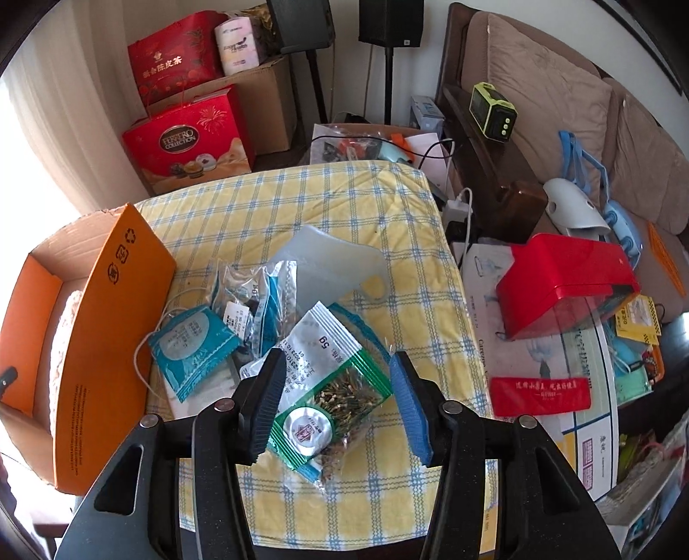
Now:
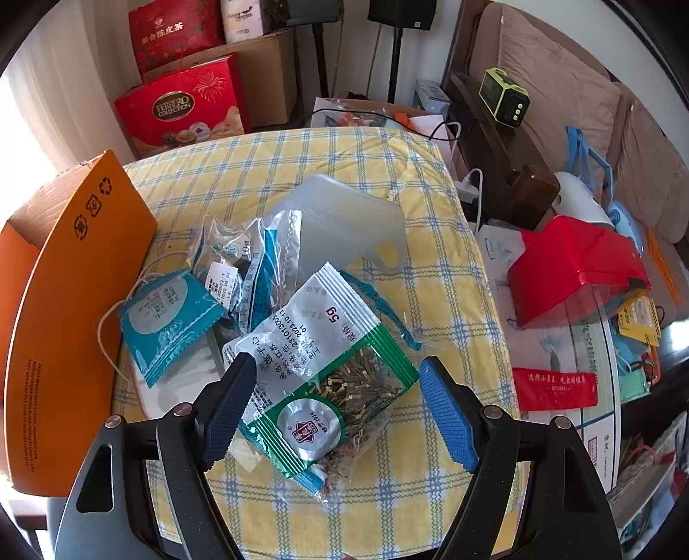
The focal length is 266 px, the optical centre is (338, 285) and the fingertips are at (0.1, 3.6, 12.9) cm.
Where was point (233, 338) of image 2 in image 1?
[248, 361]
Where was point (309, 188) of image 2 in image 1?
[303, 239]
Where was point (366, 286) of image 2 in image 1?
[354, 316]
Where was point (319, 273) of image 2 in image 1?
[313, 310]
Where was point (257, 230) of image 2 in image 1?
[263, 276]
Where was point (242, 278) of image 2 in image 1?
[253, 315]
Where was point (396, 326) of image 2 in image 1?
[378, 349]
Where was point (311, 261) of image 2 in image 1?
[307, 299]
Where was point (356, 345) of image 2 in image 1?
[343, 366]
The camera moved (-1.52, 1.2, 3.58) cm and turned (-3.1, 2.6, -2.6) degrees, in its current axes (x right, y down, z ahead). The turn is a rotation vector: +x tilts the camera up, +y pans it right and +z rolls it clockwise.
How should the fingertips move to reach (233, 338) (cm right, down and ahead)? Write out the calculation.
Match in image 1: (248, 361)
Lens distortion: small
Corrected for the turn = (248, 361) rotated by (3.1, -2.6, 2.6) degrees = (233, 342)
Shift in y = 342 - 338 = 4 px, too small to triangulate
Depth ≈ 13.9 cm
Right of the camera ≈ -5.9 cm
Down from the camera ≈ 2.9 cm
From the fingertips = (right, down, depth) - fingertips = (-5.9, 2.9, 13.9) - (0.1, 3.6, 12.9) = (-6.0, -0.7, 1.0) cm
Would closing now pinch that exact spot? no
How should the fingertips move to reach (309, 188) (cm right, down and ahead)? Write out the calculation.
Match in image 1: (303, 239)
Lens distortion: too large to triangulate
Depth ≈ 14.4 cm
Right of the camera ≈ -1.6 cm
Down from the camera ≈ -5.6 cm
From the fingertips = (right, down, depth) - fingertips = (-1.6, -5.6, 14.4) - (0.1, 3.6, 12.9) = (-1.7, -9.2, 1.5) cm
Would closing now pinch that exact spot? no
